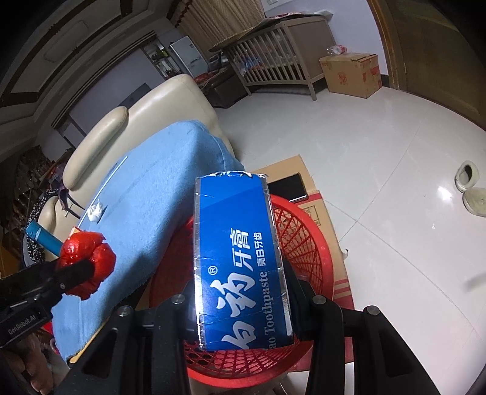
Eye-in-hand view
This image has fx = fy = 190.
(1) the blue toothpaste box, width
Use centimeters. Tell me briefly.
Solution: The blue toothpaste box measures 4.1 centimetres across.
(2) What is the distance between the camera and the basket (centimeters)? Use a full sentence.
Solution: The camera sees the basket at a depth of 18.6 centimetres.
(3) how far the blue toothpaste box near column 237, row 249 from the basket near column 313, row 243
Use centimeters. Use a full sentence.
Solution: The real-world distance between the blue toothpaste box and the basket is approximately 12.6 centimetres.
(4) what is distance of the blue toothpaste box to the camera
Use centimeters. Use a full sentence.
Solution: From the lens, the blue toothpaste box is about 8.6 centimetres away.
